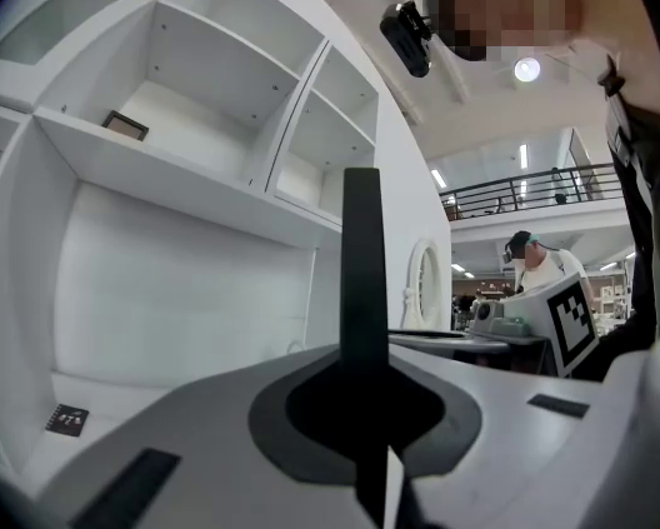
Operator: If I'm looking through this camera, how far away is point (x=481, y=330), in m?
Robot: 0.138 m.
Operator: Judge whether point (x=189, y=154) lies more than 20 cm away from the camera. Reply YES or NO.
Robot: YES.
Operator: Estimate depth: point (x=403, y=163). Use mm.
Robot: 1180 mm.
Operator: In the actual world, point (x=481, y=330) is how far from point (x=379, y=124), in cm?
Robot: 67.5 cm.
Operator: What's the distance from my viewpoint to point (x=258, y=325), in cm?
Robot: 53.7 cm.
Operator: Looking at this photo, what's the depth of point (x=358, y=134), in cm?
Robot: 47.5 cm.
